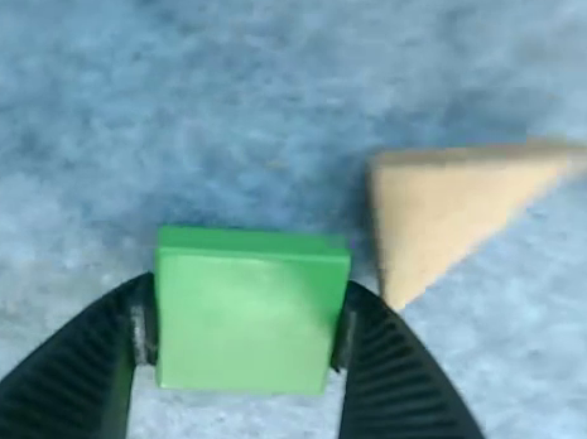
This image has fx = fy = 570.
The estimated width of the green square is 35 millimetres.
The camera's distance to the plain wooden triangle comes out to 109 millimetres.
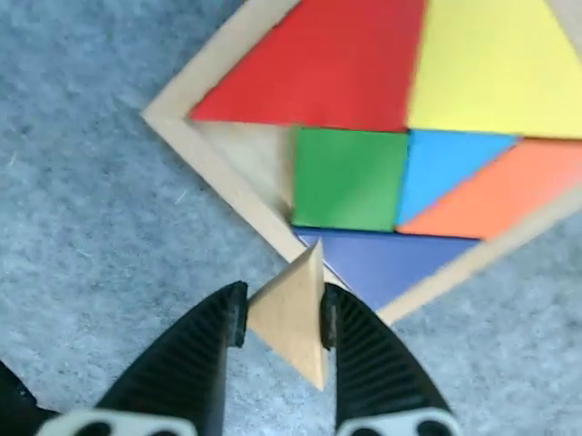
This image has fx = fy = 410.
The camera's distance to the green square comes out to 135 millimetres.
